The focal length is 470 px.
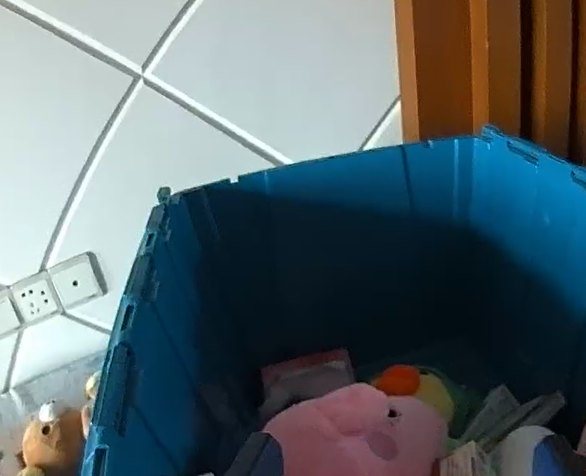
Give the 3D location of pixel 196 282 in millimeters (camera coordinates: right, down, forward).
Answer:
(-100, 42, 473)

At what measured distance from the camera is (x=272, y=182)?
53.4 cm

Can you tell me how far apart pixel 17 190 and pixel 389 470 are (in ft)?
2.444

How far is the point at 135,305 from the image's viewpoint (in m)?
0.282

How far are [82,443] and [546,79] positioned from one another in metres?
0.958

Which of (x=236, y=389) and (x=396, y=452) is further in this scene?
(x=236, y=389)

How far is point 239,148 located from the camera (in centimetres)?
80.8

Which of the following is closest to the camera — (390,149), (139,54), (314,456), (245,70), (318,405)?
(314,456)

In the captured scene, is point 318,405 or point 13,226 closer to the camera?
point 318,405

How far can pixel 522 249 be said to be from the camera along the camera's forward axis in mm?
470

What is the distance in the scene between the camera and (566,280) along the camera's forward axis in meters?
0.395

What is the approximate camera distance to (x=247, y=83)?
0.772m

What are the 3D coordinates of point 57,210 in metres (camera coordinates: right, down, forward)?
(-0.408, -0.062, 0.734)

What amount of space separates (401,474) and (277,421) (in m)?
0.072

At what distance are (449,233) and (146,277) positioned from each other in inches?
15.82

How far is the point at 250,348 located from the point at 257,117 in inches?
15.88

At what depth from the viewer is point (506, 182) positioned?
48.7 centimetres

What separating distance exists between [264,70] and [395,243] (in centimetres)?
40.0

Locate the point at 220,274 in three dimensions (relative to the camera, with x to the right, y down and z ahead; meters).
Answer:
(-0.088, 0.042, 0.557)

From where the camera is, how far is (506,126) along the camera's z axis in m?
0.784

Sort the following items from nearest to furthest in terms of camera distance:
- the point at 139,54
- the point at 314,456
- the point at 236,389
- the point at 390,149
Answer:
the point at 314,456 → the point at 236,389 → the point at 390,149 → the point at 139,54

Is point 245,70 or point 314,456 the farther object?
point 245,70

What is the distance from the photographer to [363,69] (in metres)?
0.820
